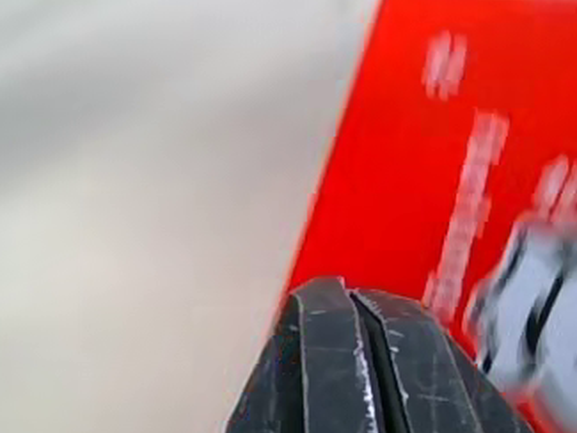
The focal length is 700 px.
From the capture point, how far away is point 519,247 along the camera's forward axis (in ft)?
0.433

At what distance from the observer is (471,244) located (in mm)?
135

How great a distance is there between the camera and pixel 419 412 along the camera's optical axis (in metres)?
0.065

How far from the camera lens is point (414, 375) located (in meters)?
0.069

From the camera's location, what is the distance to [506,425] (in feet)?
0.214

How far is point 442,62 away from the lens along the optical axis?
0.149m

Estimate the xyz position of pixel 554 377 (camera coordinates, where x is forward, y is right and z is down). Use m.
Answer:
(0.115, 0.045, 0.027)

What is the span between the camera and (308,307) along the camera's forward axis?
0.259 ft

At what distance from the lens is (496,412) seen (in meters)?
0.066

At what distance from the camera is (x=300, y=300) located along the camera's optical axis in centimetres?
8.0
